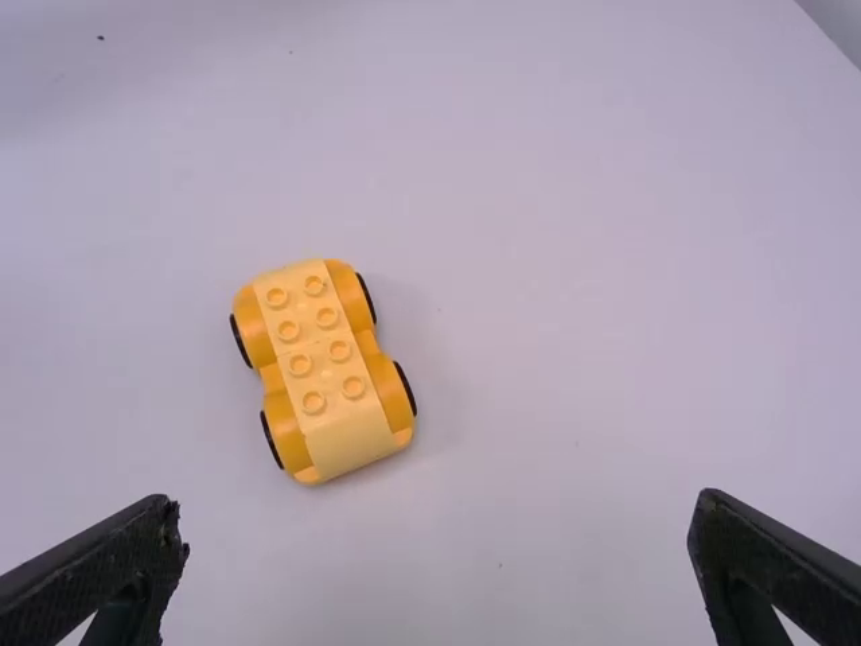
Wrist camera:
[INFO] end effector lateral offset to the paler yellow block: left by 36 mm
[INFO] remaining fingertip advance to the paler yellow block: 97 mm
